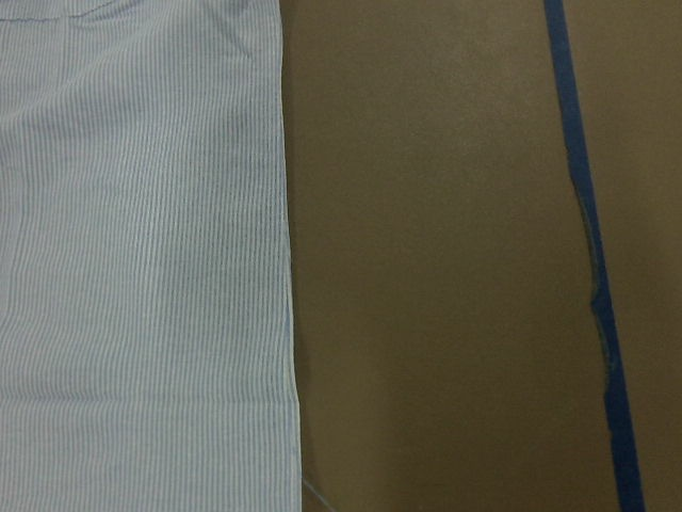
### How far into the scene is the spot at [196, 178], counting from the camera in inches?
Approx. 10.6 inches.

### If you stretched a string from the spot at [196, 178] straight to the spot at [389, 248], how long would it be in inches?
Approx. 4.4 inches.

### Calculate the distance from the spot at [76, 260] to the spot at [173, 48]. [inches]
Approx. 5.3 inches.

